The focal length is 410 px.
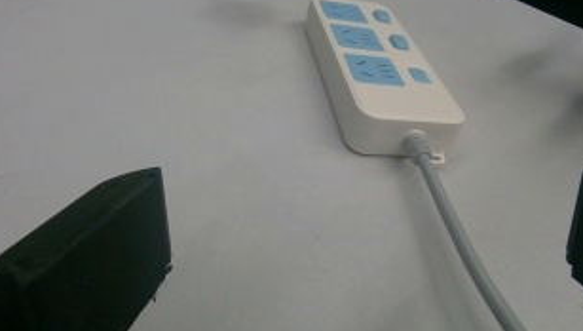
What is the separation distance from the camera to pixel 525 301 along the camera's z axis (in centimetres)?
18.6

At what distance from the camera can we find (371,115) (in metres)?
0.222

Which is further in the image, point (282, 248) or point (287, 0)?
point (287, 0)

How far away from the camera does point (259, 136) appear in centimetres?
24.1

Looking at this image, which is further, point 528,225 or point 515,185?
point 515,185

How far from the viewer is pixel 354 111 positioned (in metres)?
0.230

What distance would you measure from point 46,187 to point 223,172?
0.257 feet

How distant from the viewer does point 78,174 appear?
204 millimetres

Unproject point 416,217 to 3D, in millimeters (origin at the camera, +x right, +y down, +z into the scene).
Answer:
(67, 28, 214)

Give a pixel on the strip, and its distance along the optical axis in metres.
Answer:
[380, 69], 0.259 metres

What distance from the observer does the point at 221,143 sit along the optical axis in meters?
0.233

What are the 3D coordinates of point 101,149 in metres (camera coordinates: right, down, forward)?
(-0.095, -0.008, 0.217)

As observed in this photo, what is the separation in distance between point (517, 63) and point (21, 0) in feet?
1.348

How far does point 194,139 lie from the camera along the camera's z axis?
232mm

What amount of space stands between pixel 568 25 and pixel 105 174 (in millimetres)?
538

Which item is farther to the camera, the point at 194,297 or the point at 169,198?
the point at 169,198

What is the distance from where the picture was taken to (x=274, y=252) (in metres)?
0.188

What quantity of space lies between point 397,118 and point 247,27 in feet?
0.547
